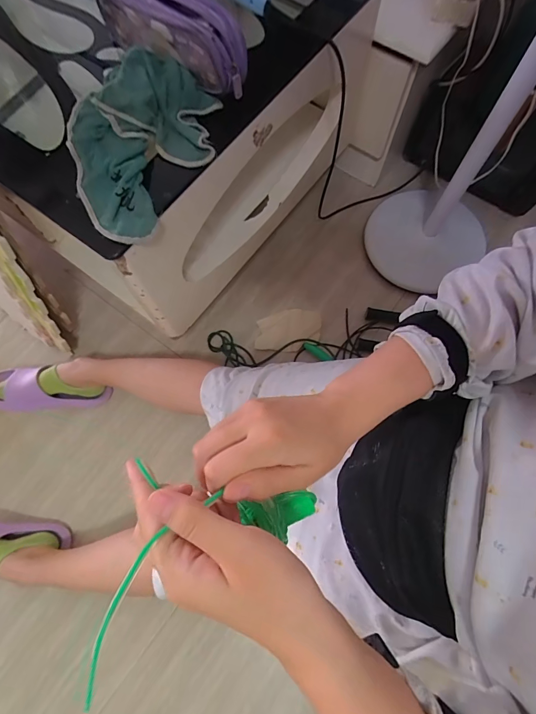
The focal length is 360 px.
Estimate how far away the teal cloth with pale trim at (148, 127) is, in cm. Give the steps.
Endpoints: (194, 77), (85, 209)
Actual size ≈ 23.4 cm
Size in pixels = √((194 - 85)² + (209 - 77)²) = 171 px
Depth = focal length × actual size / size in pixels = 360 × 23.4 / 171 = 49.3 cm
